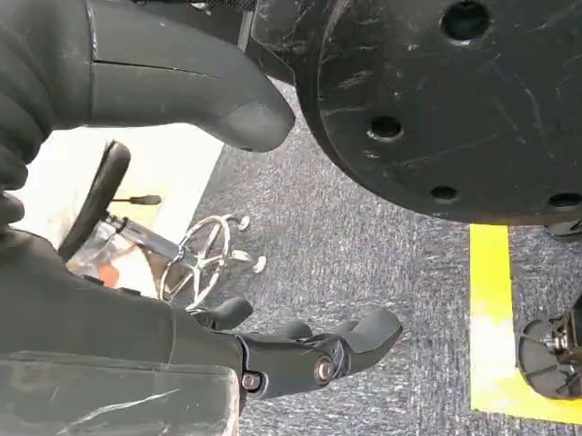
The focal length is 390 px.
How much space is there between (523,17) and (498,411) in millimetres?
673

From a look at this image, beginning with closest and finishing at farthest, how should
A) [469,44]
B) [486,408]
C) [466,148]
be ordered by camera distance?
[469,44] < [466,148] < [486,408]

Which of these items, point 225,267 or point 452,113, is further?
point 225,267

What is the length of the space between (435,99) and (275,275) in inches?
39.63

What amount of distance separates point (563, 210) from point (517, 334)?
24.12 inches

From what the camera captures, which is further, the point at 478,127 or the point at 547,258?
the point at 547,258

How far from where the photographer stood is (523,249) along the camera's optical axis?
687 millimetres

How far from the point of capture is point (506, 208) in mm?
119

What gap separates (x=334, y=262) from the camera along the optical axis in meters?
0.97

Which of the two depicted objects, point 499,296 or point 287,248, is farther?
point 287,248

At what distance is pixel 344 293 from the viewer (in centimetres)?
90.8

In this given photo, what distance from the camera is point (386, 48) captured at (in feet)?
0.28

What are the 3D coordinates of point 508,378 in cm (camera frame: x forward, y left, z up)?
(60.1, -33.8, -25.0)

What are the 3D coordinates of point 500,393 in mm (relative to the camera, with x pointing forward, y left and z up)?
(599, -324, -272)

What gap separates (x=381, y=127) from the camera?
105 mm

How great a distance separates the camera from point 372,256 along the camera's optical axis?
909mm

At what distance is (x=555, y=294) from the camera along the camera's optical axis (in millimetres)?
618

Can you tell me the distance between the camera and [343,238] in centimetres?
99.3

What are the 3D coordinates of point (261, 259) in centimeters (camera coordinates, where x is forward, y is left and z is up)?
(114.6, 8.5, -12.0)

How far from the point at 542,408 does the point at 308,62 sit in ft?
2.16

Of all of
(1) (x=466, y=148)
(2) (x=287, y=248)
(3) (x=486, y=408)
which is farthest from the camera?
(2) (x=287, y=248)

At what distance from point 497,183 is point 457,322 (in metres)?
0.68

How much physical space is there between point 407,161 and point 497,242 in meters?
0.70
